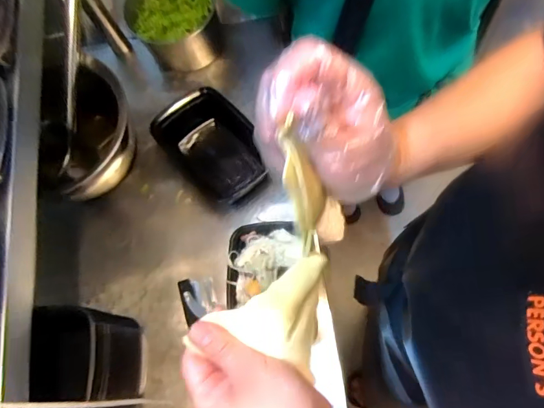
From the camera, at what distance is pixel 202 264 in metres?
0.728

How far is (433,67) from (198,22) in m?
0.469

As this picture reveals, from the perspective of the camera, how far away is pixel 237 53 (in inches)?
35.35

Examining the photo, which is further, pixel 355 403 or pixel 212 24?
pixel 355 403

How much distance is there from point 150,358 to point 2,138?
1.250 ft

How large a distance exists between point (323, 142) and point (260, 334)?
16.1 centimetres

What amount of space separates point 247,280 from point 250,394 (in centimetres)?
37.3

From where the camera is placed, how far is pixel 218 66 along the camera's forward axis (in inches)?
35.18

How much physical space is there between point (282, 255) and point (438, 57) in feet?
1.345

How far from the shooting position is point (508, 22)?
0.990 metres

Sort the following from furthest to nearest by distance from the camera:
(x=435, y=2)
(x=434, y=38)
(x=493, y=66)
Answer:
(x=434, y=38) → (x=435, y=2) → (x=493, y=66)

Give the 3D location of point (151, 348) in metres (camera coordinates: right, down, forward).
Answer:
(-0.189, 0.240, 0.707)

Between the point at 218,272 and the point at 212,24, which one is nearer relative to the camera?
the point at 218,272

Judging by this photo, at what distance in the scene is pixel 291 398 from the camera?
301mm

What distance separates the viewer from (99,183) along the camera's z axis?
77.5 centimetres

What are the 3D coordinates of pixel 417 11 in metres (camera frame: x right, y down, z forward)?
(0.203, -0.262, 0.555)

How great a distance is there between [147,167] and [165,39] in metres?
0.249

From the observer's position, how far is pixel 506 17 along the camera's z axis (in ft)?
3.224

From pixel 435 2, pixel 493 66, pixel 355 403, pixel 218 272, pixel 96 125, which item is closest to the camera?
pixel 493 66

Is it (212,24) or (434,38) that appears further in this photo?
(212,24)

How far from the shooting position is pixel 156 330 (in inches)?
28.30

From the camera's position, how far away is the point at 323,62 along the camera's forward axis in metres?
0.241

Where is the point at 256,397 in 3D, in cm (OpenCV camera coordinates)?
(-0.9, 14.4, 30.4)
